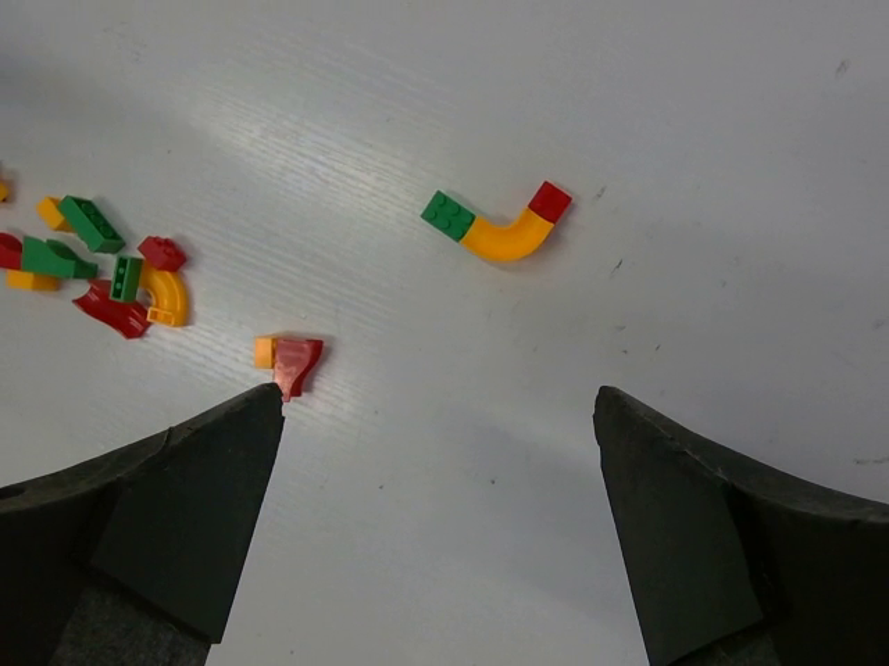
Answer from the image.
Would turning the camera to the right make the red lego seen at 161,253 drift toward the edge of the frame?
yes
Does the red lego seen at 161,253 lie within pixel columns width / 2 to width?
no
